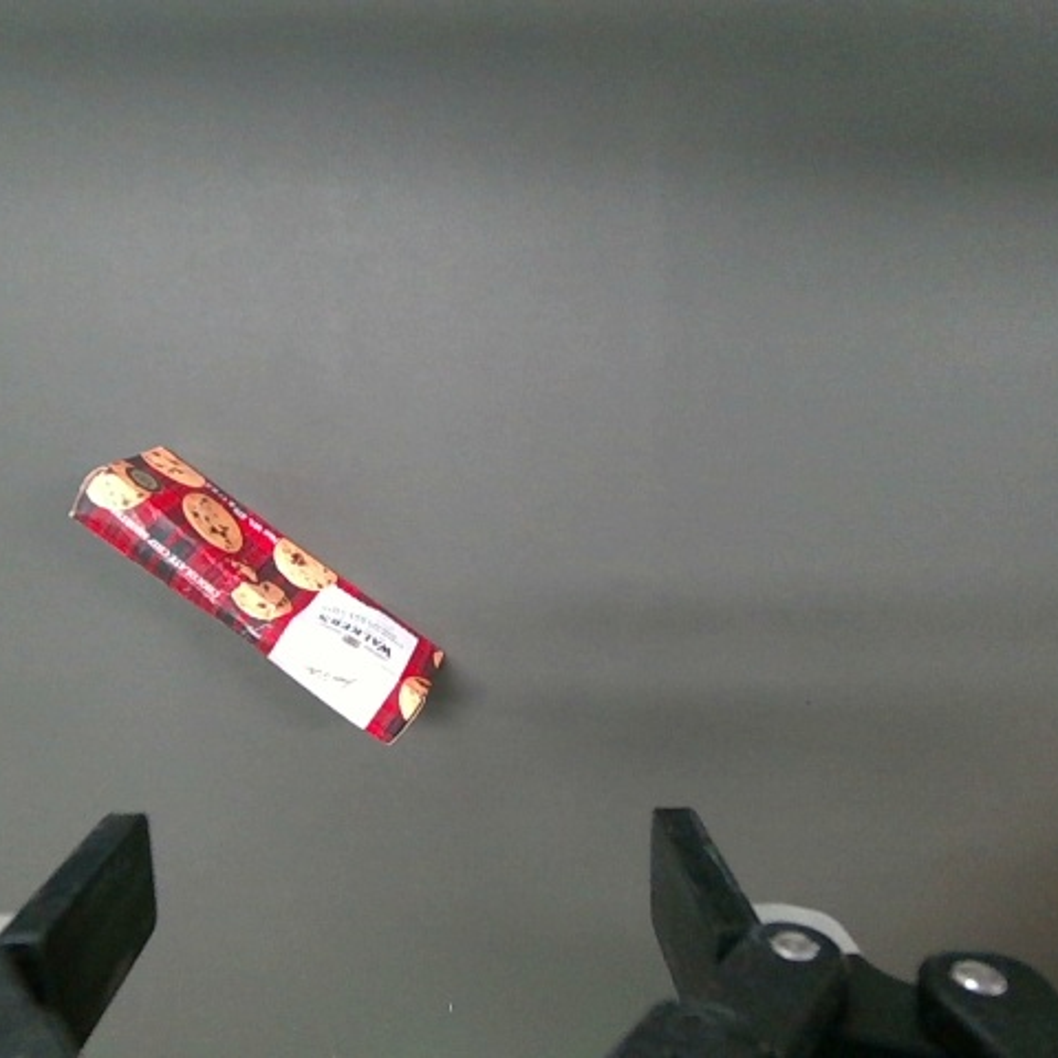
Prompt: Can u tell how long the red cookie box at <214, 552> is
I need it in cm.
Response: approximately 23.6 cm

